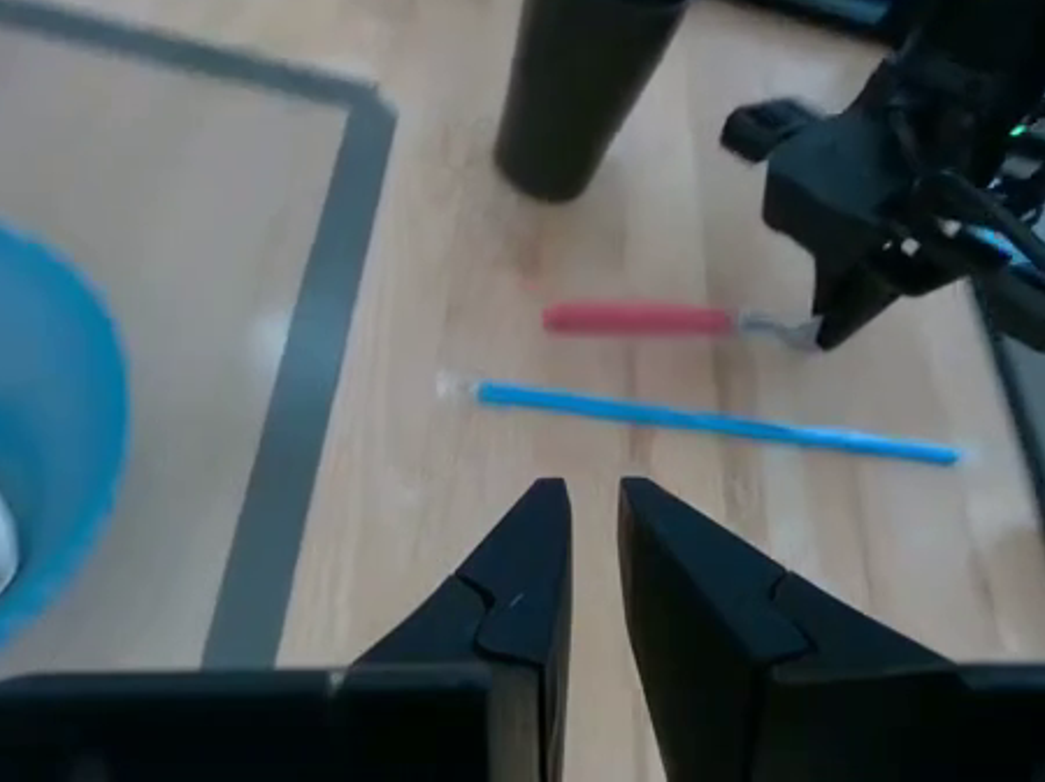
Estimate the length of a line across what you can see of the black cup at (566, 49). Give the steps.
Physical span ~ 6.5 cm
Endpoints: (520, 24), (642, 91)
Apparent span = sqrt((642 - 520)**2 + (91 - 24)**2) = 139 px
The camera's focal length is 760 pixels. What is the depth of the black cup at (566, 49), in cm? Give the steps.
Distance = focal length * physical span / apparent span = 760 * 6.5 / 139 = 35.5 cm
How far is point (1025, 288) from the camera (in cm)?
28.5
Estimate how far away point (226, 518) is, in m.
0.296
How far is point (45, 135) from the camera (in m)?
0.363
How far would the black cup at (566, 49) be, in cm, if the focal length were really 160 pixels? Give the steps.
Distance = focal length * physical span / apparent span = 160 * 6.5 / 139 = 7.5 cm
